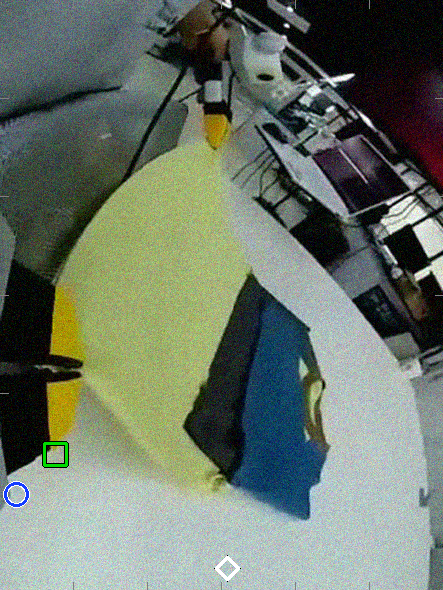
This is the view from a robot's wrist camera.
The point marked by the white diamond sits 12.3 centimeters from the camera.
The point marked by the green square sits 11.0 centimeters from the camera.
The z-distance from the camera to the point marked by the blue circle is 9.0 centimeters.
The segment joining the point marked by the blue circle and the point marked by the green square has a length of 3.0 centimeters.
